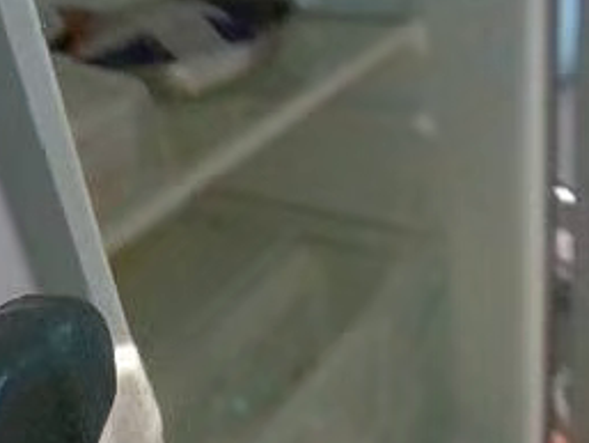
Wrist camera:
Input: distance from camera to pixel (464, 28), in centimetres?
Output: Depth: 61.1 centimetres.
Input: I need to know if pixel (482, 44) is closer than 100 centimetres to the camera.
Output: yes
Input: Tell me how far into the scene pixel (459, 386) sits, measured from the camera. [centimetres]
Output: It's roughly 77.8 centimetres from the lens.
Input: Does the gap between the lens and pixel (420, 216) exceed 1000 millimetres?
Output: no
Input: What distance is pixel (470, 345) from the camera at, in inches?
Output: About 29.4 inches from the camera.
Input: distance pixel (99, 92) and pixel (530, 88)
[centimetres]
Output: Looks like 27.7 centimetres.
